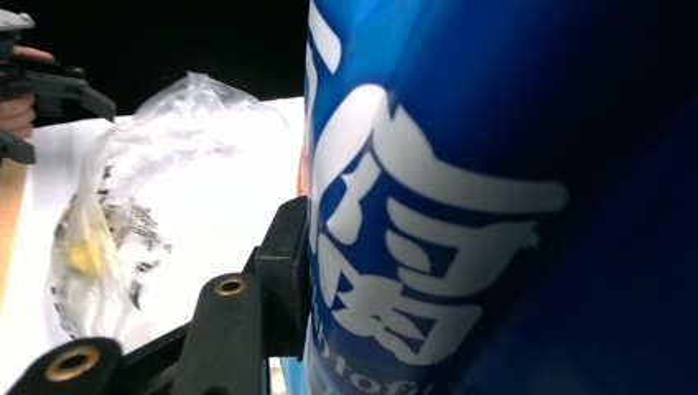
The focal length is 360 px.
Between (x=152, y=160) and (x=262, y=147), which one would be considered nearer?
(x=152, y=160)

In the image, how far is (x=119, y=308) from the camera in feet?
0.834

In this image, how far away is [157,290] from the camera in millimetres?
332

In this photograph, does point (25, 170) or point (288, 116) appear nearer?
point (25, 170)

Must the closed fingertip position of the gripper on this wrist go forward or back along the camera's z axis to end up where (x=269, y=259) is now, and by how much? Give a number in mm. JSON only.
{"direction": "back", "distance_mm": 34}

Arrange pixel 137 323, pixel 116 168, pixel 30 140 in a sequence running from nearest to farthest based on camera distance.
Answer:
1. pixel 137 323
2. pixel 116 168
3. pixel 30 140

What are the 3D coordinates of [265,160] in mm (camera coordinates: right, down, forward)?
(-106, -49, 464)

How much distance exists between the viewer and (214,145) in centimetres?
44.7

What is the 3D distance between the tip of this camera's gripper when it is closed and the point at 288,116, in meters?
0.474

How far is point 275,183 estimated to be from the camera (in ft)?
1.448

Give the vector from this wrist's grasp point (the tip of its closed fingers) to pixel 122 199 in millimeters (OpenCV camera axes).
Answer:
(-249, -7, 266)

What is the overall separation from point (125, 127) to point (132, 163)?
4.4 centimetres

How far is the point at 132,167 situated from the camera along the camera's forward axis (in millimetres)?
384

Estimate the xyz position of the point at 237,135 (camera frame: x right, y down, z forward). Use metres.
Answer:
(-0.141, -0.081, 0.458)

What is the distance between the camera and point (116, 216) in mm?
369

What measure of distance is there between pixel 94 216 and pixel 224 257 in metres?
0.122

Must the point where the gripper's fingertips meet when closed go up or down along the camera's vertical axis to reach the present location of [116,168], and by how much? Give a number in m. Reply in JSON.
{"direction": "up", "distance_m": 0.039}

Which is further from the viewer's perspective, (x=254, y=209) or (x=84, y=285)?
(x=254, y=209)

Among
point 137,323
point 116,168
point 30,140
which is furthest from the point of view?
point 30,140

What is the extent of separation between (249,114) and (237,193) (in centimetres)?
11.0

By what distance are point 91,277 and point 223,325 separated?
0.919ft

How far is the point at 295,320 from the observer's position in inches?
3.09

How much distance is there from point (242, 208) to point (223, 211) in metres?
0.022

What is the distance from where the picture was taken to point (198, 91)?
0.423 meters

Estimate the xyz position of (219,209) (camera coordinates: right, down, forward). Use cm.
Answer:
(-14.4, 1.3, 40.4)

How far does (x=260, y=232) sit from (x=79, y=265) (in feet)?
0.533

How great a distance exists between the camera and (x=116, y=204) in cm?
37.3
